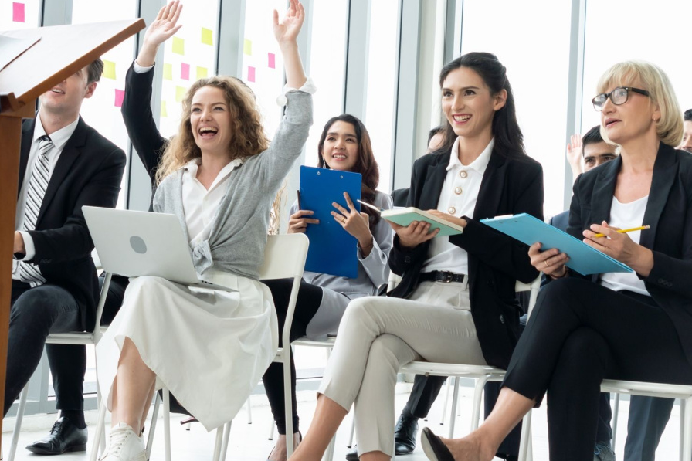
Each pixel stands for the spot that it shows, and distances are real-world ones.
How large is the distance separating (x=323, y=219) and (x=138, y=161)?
2.11 meters

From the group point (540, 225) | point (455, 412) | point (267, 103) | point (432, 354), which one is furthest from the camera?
point (267, 103)

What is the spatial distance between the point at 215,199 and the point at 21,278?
65 cm

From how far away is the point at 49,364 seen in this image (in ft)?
16.8

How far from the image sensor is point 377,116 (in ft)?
26.1

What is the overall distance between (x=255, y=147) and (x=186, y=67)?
241 cm

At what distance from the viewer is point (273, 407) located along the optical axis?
4.16 meters

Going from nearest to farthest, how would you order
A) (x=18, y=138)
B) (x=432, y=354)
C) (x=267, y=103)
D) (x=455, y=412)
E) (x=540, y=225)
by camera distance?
(x=18, y=138) < (x=540, y=225) < (x=432, y=354) < (x=455, y=412) < (x=267, y=103)

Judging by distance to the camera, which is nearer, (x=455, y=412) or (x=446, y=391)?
(x=455, y=412)

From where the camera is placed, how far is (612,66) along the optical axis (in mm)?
3142

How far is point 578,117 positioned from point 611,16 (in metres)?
0.70

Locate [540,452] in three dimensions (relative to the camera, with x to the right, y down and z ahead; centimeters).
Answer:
(81, 92, 511)

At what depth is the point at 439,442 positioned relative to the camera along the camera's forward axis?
271cm

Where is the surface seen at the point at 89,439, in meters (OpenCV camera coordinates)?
(-0.95, 0.77, 4.62)

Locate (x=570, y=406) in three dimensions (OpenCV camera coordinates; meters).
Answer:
(0.50, 0.39, 2.72)

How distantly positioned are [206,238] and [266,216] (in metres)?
0.21

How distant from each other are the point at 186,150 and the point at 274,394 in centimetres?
88

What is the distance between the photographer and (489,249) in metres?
3.07

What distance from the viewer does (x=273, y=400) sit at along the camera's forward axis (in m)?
4.13

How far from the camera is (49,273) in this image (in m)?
3.79

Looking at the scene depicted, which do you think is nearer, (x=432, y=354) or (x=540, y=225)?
(x=540, y=225)

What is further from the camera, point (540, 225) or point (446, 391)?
point (446, 391)

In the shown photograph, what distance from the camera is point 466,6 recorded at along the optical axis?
27.1 ft
